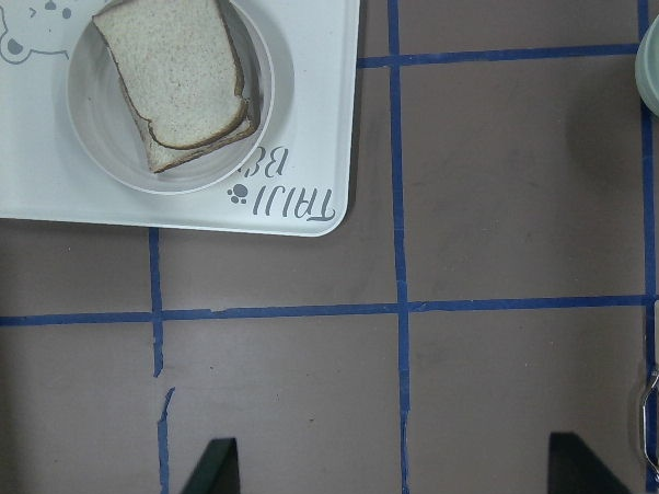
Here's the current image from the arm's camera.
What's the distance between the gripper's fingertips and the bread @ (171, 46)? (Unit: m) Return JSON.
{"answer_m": 0.419}
